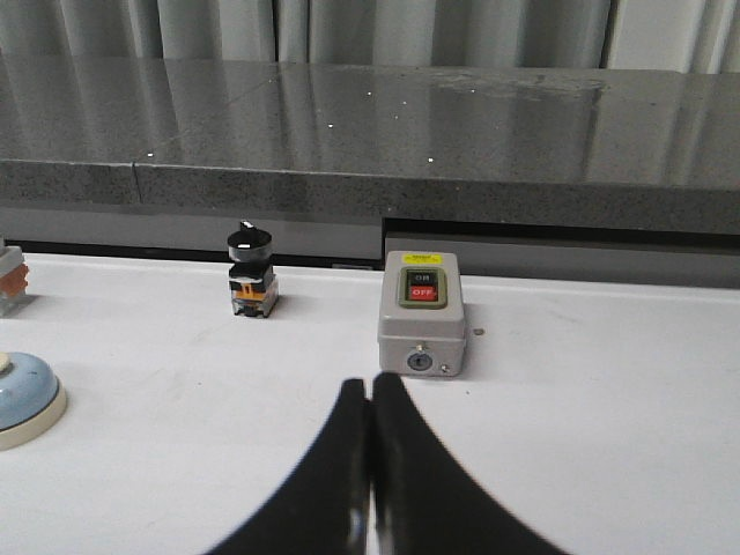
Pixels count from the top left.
The width across the grey switch box works out to 0.056 m.
From the viewpoint of this photo, the grey switch box is 0.381 m away.
The distance from the camera to the button at [420, 291] is 0.402 m.
The Euclidean distance from the button at [420, 291] to the grey switch box at [422, 315] measures 0.025 m.
